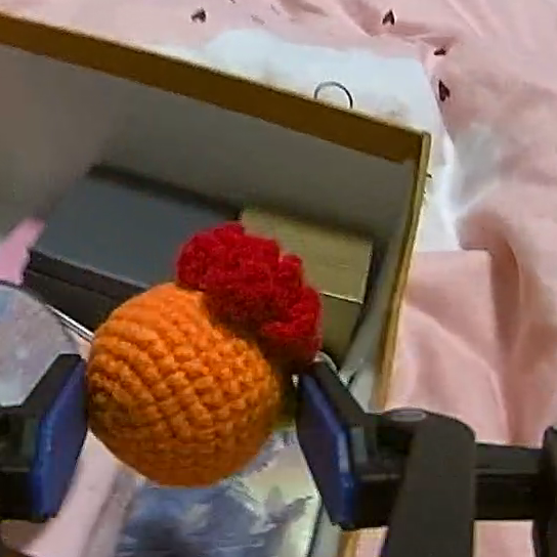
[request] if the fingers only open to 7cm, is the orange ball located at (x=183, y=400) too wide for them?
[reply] no
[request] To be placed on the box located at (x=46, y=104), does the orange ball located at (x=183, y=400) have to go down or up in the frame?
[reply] up
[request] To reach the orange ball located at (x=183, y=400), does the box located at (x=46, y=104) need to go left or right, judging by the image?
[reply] right
